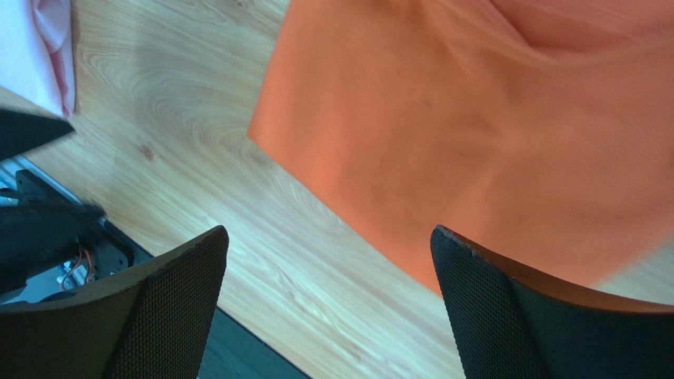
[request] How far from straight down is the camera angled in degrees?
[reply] 31
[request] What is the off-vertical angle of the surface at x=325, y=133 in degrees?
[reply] 79
